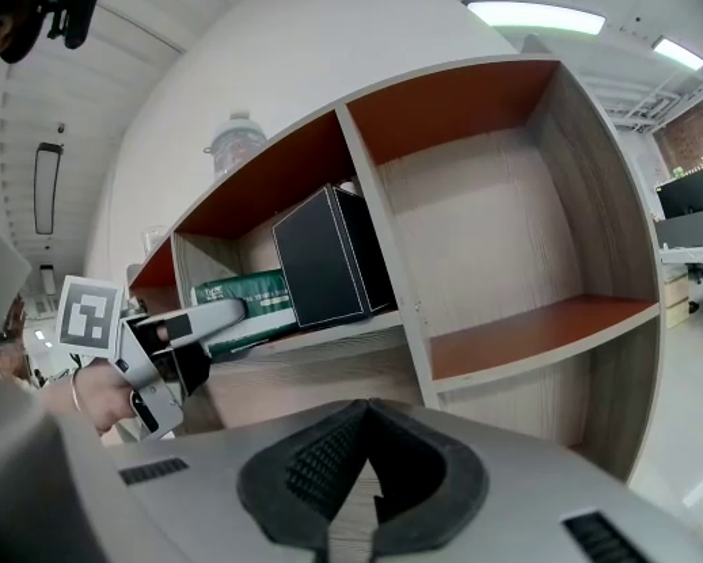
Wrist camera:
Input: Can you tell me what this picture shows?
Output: A wide-angle view from a gripper shows a wooden shelf unit holding a black box and a green and white pack, with a second hand-held gripper reaching in from the left.
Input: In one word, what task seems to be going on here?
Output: Shelving
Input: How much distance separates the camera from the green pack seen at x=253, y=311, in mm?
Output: 207 millimetres
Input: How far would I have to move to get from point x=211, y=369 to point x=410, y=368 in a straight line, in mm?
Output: 485 millimetres
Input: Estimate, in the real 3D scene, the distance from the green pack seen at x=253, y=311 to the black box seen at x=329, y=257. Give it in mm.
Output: 107 millimetres
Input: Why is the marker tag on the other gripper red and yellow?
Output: The marker tag isn't red and yellow; it is white and grey.
